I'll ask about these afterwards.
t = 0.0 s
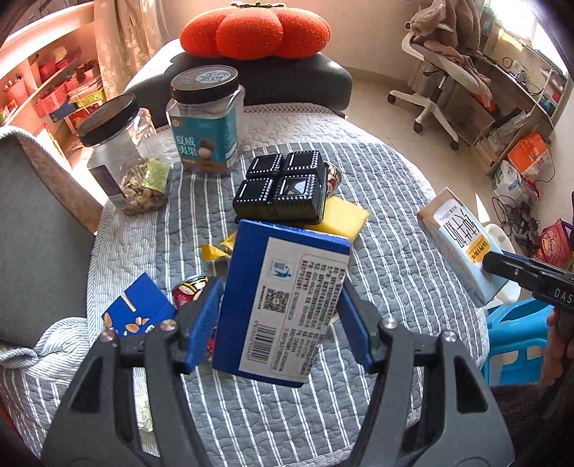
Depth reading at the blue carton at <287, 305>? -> 103 millimeters
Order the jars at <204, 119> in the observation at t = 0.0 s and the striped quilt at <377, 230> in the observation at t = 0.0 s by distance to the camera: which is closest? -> the jars
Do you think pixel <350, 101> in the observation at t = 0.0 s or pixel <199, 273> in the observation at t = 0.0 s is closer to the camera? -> pixel <199, 273> in the observation at t = 0.0 s
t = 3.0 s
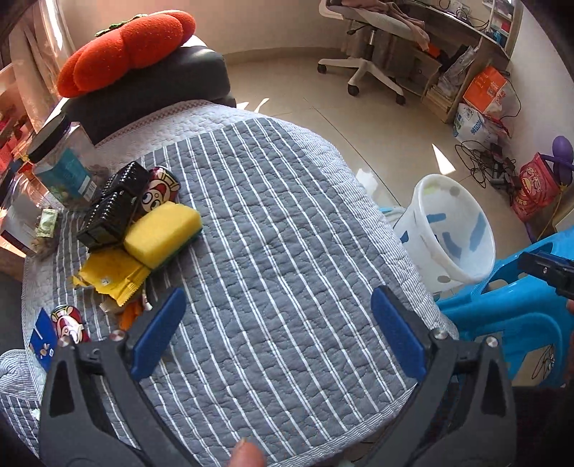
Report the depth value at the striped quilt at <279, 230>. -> 276 millimeters
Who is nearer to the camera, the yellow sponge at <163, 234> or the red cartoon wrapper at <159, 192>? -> the yellow sponge
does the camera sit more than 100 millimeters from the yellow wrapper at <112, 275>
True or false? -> true
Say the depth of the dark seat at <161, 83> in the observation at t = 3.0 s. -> 355 millimeters
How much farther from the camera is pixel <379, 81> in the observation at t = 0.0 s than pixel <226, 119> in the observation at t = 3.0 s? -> 948 millimeters
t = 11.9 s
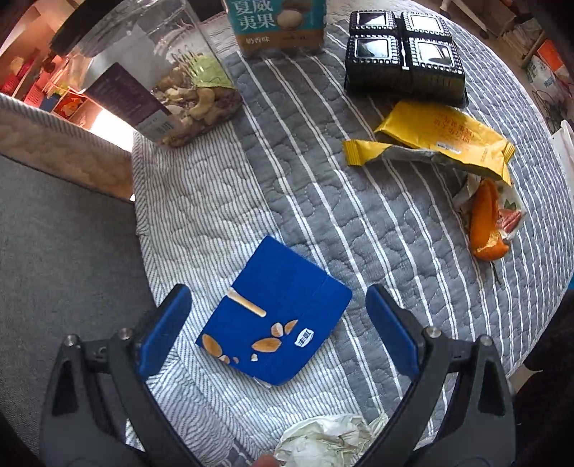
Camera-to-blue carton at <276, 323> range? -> 129 millimeters
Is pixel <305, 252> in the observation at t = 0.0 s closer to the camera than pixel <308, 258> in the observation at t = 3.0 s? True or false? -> true
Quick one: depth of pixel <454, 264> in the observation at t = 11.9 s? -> 138 millimeters
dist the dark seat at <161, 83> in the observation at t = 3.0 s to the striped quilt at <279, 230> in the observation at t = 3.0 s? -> 411 millimeters
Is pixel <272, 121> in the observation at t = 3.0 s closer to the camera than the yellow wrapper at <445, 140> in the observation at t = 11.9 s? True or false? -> false
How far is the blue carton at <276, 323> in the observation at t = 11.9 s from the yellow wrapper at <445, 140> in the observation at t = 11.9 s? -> 188 millimeters
